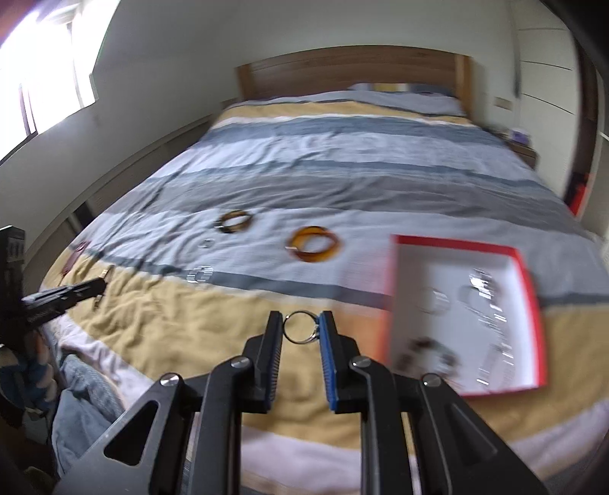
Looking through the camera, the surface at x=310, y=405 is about 20.1 cm away.
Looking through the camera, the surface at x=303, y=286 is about 31.4 cm away.
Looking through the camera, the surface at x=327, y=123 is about 98.8 cm away.
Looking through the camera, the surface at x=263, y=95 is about 158.2 cm away.
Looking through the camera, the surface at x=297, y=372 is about 22.5 cm away.
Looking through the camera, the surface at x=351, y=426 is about 18.0 cm away.
